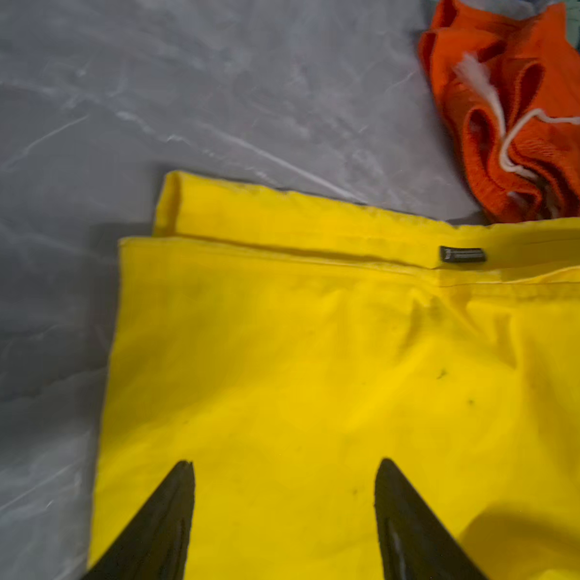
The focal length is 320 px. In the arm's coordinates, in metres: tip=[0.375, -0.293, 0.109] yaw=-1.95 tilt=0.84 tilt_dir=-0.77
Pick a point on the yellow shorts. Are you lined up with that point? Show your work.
Yellow shorts: pixel (343, 376)
Where the gripper would land, going straight down: (219, 445)
Gap right in the image: about 0.070 m
Gap up in the image: about 0.033 m
Image right, in the arm's axes = (cos(yaw), sin(yaw)) = (cos(-1.95), sin(-1.95)) = (-0.370, -0.929)
Image up, in the arm's axes = (-sin(yaw), cos(yaw)) = (0.929, -0.370)
Move = gap right * image right + gap up * image up = 0.070 * (-0.370, -0.929) + 0.033 * (0.929, -0.370) = (0.005, -0.077) m
Target = tip + move = (0.375, -0.293) + (0.005, -0.077) = (0.380, -0.370) m
Distance to move = sqrt(0.005^2 + (-0.077)^2) = 0.077 m
Lined up (within 0.02 m)? 0.077 >= 0.02, so no
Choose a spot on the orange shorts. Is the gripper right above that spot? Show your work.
Orange shorts: pixel (534, 115)
Where the gripper would land, going straight down: (219, 445)
Gap right in the image: about 0.302 m
Gap up in the image: about 0.281 m
Image right, in the arm's axes = (cos(yaw), sin(yaw)) = (cos(-1.95), sin(-1.95)) = (-0.370, -0.929)
Image up, in the arm's axes = (-sin(yaw), cos(yaw)) = (0.929, -0.370)
Move = gap right * image right + gap up * image up = 0.302 * (-0.370, -0.929) + 0.281 * (0.929, -0.370) = (0.149, -0.385) m
Target = tip + move = (0.375, -0.293) + (0.149, -0.385) = (0.524, -0.678) m
Distance to move = sqrt(0.149^2 + (-0.385)^2) = 0.413 m
Lined up (within 0.02 m)? 0.413 >= 0.02, so no
